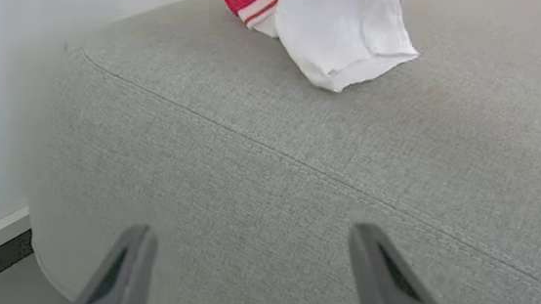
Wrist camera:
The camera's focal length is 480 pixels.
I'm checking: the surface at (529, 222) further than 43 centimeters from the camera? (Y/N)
N.

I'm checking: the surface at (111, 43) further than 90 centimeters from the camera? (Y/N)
N.

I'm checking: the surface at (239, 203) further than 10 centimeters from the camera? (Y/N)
Y.

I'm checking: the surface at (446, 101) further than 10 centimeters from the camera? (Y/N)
Y.

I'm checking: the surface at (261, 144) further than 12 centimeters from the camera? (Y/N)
Y.

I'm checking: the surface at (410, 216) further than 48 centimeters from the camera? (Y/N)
N.

